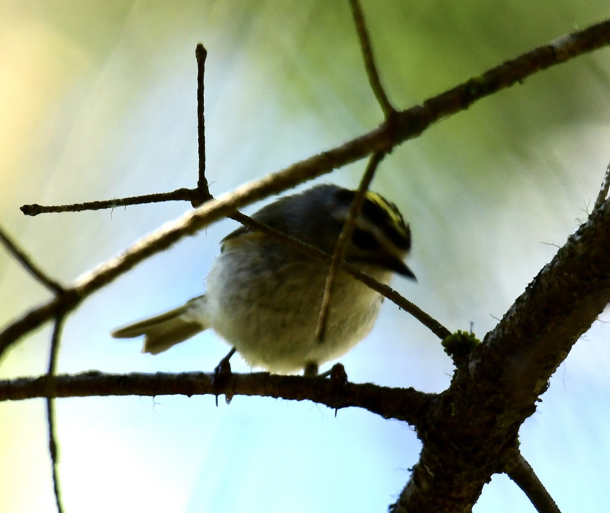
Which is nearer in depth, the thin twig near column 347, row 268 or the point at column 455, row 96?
The point at column 455, row 96.

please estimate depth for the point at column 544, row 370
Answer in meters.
0.203 meters.

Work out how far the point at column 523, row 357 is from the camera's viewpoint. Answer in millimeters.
202 millimeters.

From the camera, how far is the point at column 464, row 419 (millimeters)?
210 millimeters.

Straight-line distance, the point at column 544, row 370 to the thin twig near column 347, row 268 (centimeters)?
4.9 centimeters.

